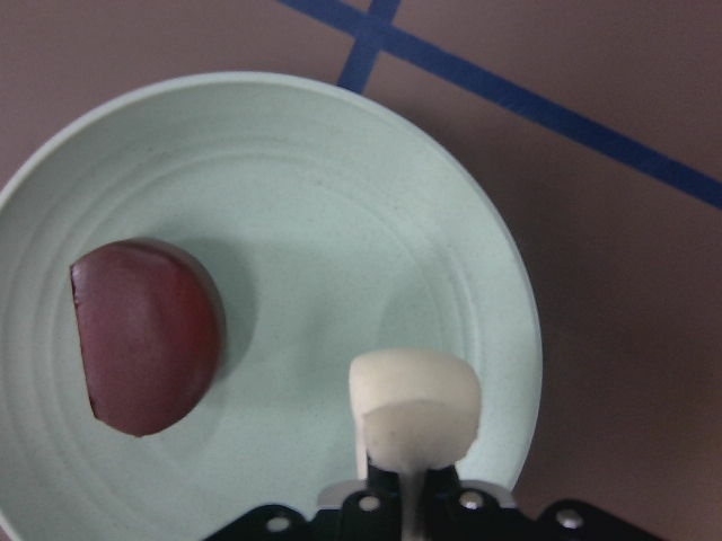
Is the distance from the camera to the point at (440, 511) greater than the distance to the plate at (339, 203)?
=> Nope
